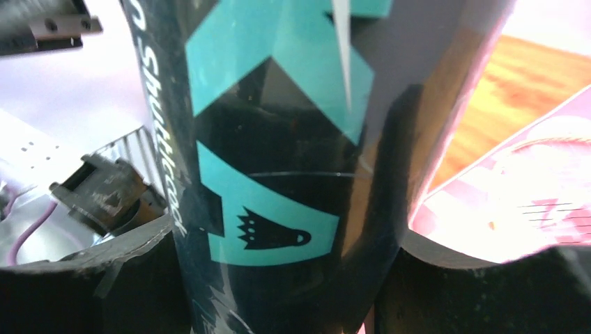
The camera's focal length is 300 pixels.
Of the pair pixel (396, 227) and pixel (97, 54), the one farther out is pixel (97, 54).
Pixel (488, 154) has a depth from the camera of 16 inches.
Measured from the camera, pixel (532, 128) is 16 inches away.
